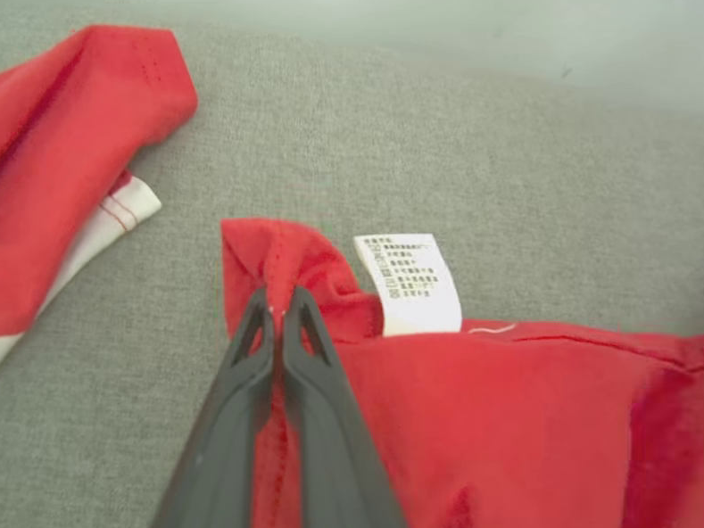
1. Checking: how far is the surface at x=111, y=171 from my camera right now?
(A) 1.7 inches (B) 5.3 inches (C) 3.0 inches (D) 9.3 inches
B
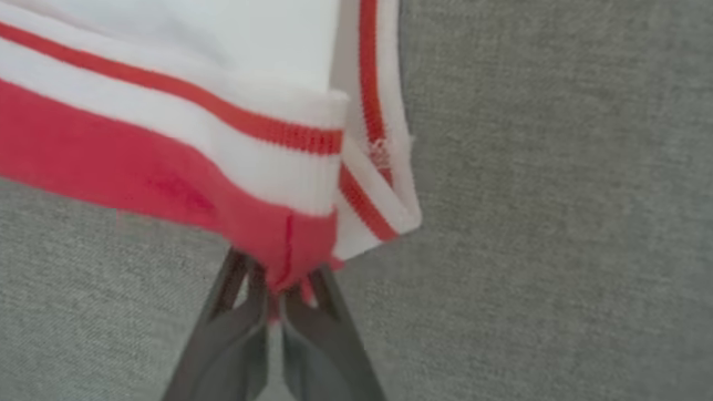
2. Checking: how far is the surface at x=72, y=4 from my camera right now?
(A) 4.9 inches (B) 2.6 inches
A
